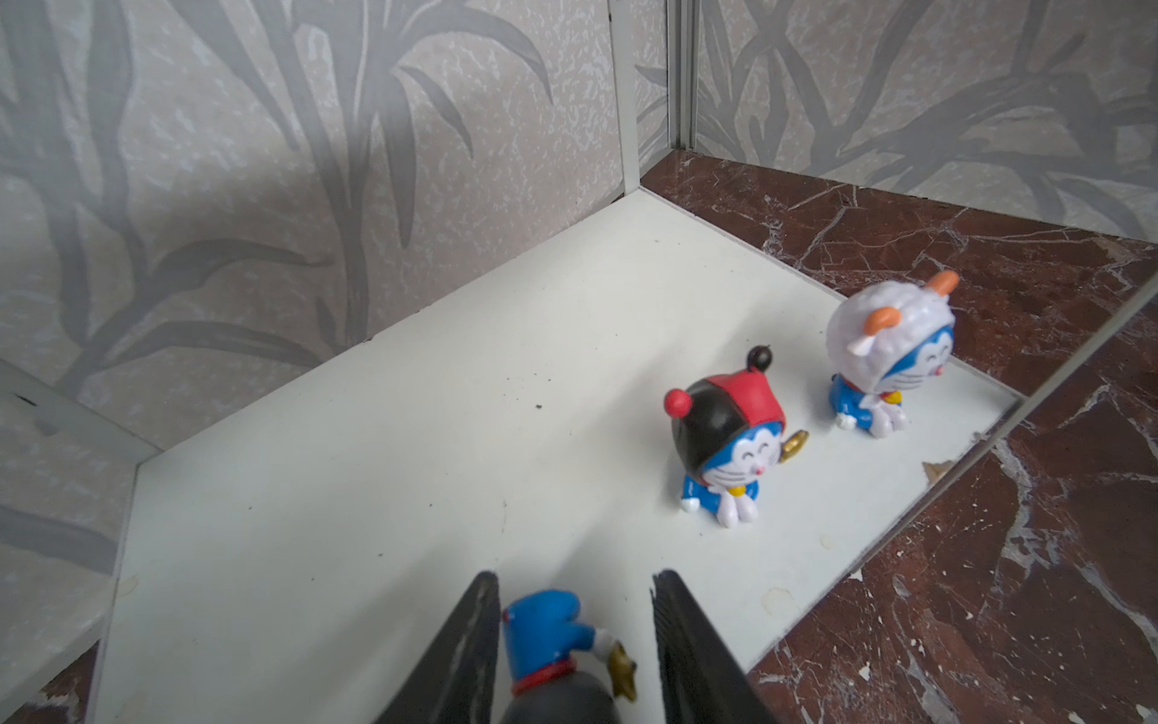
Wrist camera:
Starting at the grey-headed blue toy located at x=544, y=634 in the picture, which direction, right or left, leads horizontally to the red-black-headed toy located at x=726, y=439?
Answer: right
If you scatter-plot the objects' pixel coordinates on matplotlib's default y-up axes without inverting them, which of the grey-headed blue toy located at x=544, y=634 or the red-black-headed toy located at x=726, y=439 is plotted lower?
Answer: the red-black-headed toy
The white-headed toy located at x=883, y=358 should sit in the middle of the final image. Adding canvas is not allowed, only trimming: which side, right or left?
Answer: left
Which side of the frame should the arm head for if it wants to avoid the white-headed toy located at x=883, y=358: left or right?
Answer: left
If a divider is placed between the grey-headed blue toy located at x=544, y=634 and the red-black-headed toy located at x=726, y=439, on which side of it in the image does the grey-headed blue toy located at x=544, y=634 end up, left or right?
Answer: left
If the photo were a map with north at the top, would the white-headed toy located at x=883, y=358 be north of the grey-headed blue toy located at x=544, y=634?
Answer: yes
